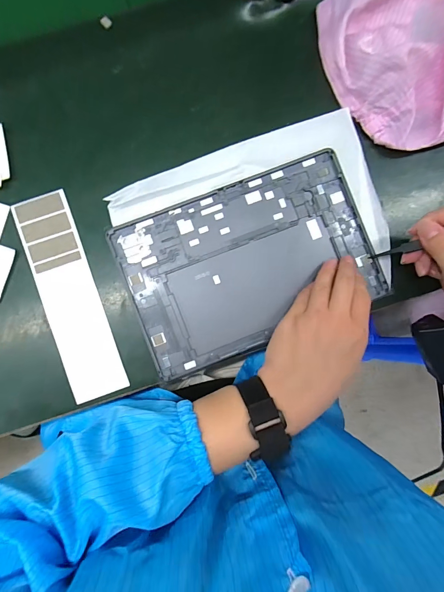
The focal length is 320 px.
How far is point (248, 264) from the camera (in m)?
0.33
